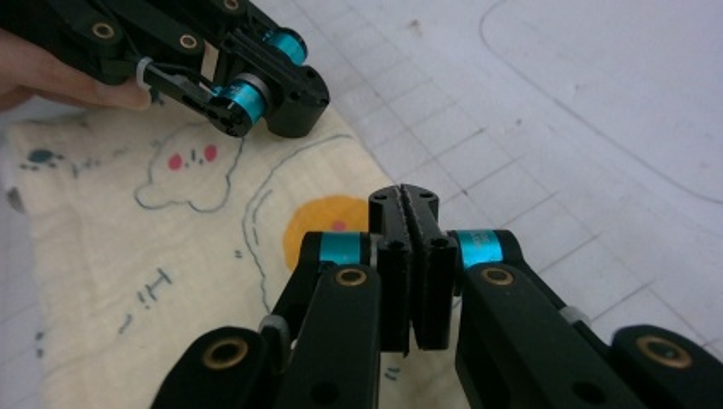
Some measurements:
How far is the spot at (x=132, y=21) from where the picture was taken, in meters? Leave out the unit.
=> 0.113
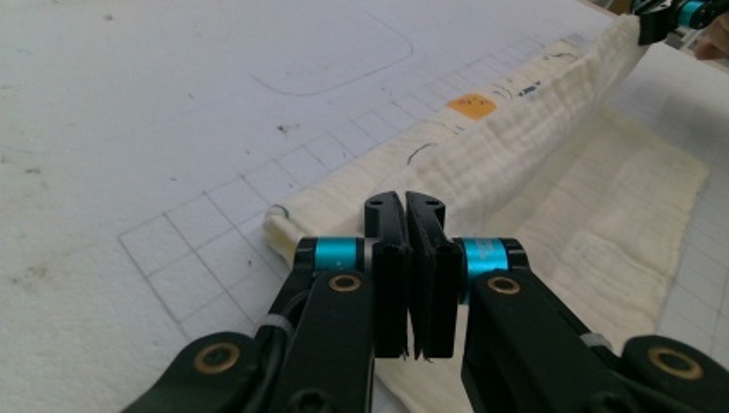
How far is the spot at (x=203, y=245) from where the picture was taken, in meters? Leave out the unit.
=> 0.158
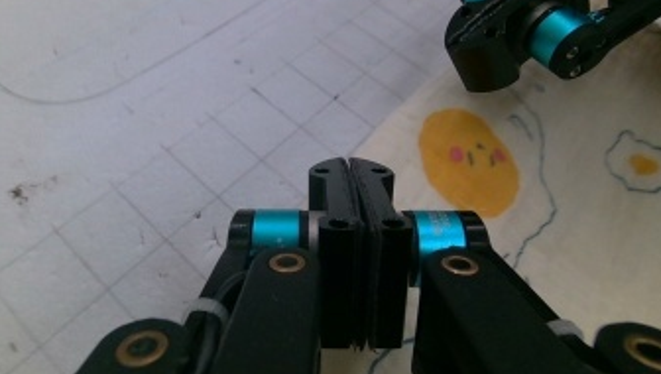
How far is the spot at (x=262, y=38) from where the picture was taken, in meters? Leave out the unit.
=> 0.169
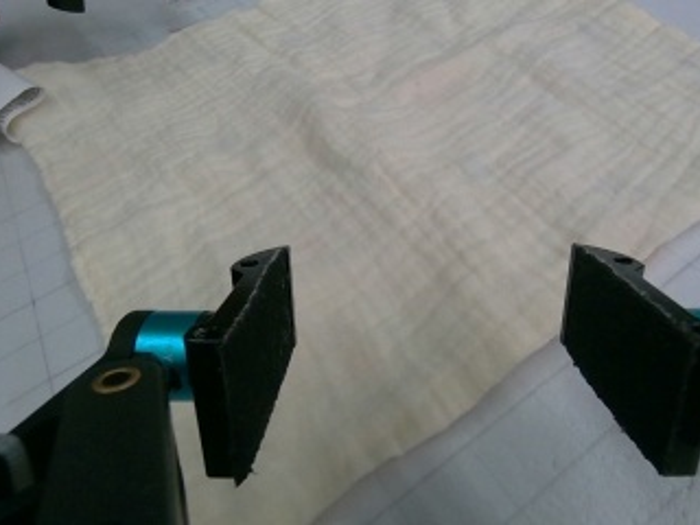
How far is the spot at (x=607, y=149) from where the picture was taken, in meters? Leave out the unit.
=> 0.184
